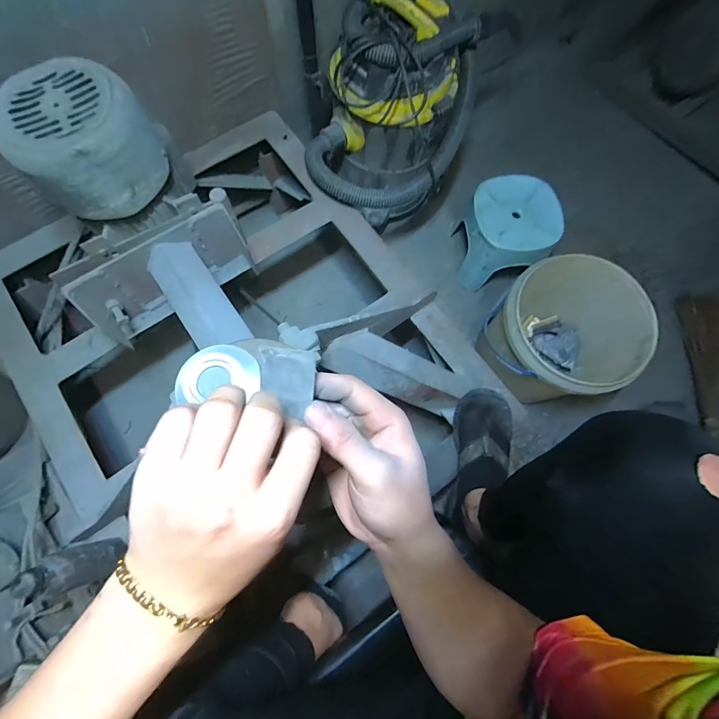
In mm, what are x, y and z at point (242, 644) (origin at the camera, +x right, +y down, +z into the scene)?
(-166, 406, 534)

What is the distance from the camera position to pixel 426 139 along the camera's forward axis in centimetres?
82.2

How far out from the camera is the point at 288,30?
2.506ft

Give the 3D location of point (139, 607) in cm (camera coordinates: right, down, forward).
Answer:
(-10.6, 11.9, 18.0)

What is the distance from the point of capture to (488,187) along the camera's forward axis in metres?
0.909

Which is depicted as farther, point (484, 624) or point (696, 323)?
point (696, 323)

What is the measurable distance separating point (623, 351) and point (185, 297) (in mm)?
855

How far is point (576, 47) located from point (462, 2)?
46.6 cm

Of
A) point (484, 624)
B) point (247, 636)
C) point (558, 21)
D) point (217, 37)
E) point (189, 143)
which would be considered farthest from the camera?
point (558, 21)

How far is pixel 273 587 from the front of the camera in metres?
0.578

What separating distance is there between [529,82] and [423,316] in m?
1.136

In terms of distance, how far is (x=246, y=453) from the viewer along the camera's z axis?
17.3cm

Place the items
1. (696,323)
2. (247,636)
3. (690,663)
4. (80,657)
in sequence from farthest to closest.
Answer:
(696,323) > (247,636) > (690,663) > (80,657)

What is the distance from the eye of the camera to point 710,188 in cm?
101.3

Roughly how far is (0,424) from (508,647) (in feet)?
3.574

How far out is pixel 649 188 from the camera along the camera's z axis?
1.144 m

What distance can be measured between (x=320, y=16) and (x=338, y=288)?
0.574 metres

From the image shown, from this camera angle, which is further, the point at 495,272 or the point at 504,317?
the point at 495,272

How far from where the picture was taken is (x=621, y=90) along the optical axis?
3.851 ft

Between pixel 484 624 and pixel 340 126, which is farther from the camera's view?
pixel 340 126

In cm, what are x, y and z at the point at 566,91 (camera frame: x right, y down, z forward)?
(68.7, -88.8, 124.3)

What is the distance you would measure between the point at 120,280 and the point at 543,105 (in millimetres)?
1446

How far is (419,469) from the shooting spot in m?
0.237
